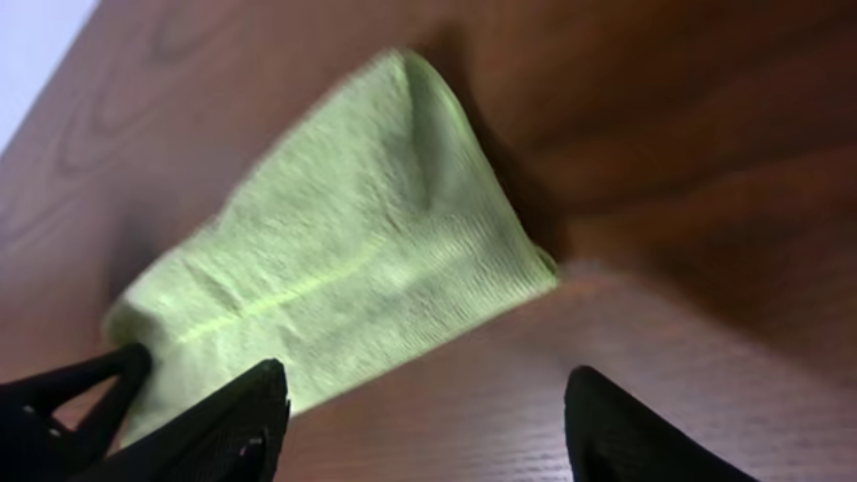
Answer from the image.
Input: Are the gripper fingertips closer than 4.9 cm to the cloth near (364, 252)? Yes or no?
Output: no
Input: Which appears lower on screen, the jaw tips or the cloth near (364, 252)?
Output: the jaw tips
